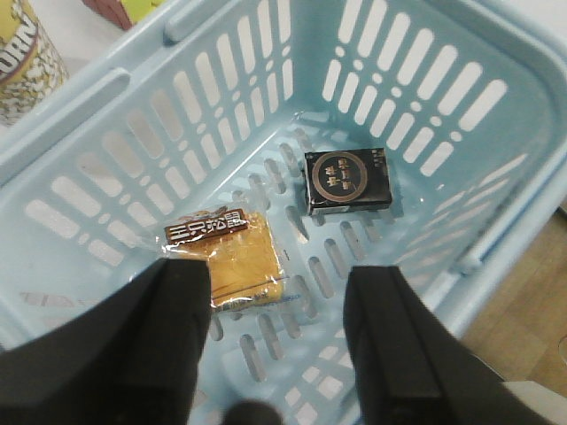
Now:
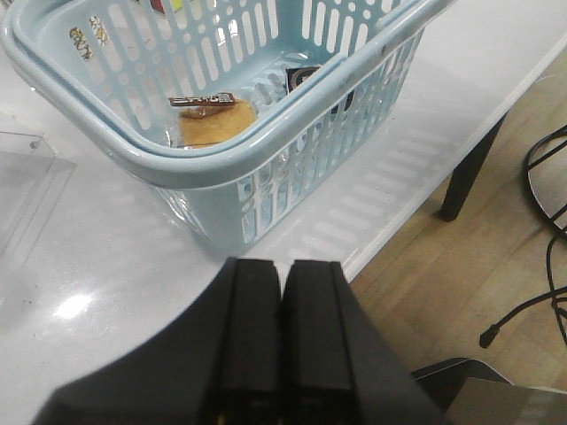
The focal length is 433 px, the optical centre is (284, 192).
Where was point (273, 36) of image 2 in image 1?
[286, 98]
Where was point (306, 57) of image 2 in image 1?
[326, 119]
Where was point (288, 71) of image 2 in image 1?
[308, 157]
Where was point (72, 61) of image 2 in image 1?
[32, 239]
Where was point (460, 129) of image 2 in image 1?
hidden
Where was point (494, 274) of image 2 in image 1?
hidden
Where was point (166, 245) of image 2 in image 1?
hidden
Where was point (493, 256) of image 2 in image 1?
hidden
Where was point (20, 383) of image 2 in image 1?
out of view
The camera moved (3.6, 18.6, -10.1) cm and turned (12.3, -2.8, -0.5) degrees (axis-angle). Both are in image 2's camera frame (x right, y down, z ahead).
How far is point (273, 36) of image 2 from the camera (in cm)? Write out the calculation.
In image 1: (286, 98)
Lens distortion: small
With the camera's turn undone = (286, 98) rotated by (-12.3, 2.8, 0.5) degrees = (307, 192)
Shift in y = 192 - 36 = 156 px
Pixels from centre = 192 - 192 = 0 px
Depth = (focal length * move down - pixels from centre * move ahead) / shift = (433 * 18.6 - 0 * (-10.1)) / 156 = (8053.8 - 0) / 156 = 8053.8 / 156 = 51.6 cm
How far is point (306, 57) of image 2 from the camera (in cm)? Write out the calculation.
In image 1: (326, 119)
Lens distortion: small
With the camera's turn undone = (326, 119) rotated by (-12.3, 2.8, 0.5) degrees = (347, 213)
Shift in y = 213 - 57 = 156 px
Pixels from centre = 213 - 192 = 21 px
Depth = (focal length * move down - pixels from centre * move ahead) / shift = (433 * 18.6 - 21 * (-10.1)) / 156 = (8053.8 - (-212.1)) / 156 = 8265.9 / 156 = 53.0 cm
